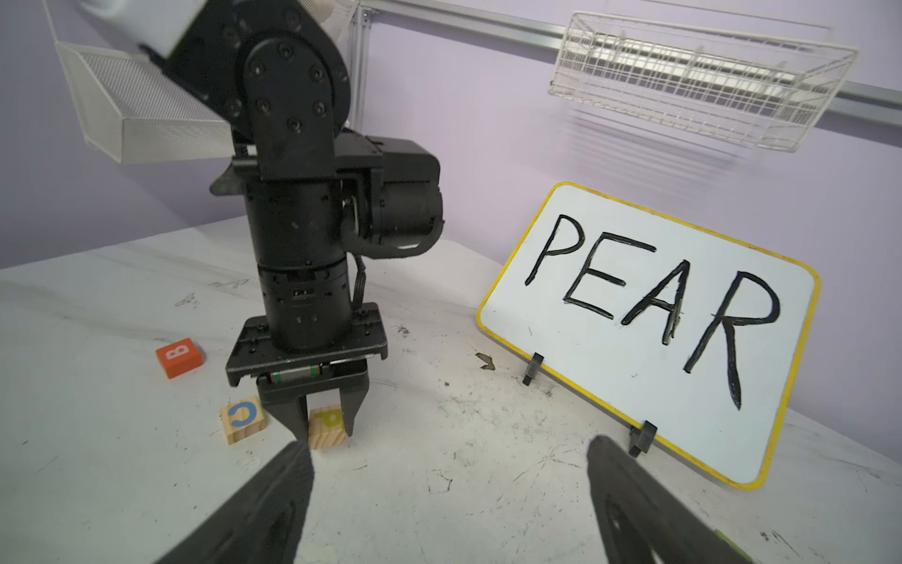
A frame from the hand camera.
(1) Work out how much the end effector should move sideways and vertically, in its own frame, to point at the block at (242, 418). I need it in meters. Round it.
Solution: Shift 0.19 m to the left and 0.15 m down.
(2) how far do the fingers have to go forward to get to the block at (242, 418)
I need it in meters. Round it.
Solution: Still 0.14 m.
